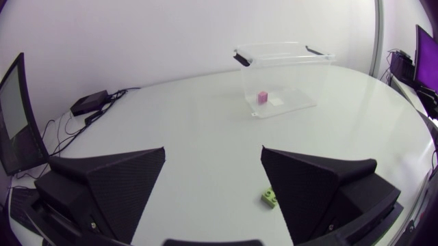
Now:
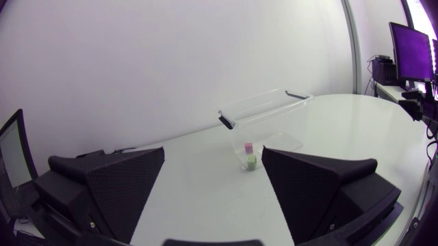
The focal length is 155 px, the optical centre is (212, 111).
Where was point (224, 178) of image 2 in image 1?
[232, 121]
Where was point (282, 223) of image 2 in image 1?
hidden
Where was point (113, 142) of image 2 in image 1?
[117, 82]
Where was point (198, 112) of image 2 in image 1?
[211, 54]
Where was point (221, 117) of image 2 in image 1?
[236, 56]
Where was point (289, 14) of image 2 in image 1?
out of view
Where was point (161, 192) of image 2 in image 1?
[162, 131]
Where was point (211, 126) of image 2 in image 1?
[223, 70]
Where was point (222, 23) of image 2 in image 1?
out of view
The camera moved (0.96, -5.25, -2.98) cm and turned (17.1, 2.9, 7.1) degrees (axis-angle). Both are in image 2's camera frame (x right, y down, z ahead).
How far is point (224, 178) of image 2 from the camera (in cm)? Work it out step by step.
Match in image 1: (232, 121)
Lens distortion: too large to triangulate
Depth ≈ 43.7 cm
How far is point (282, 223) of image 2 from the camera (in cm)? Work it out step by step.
Match in image 1: hidden, so can't triangulate
Depth ≈ 24.3 cm
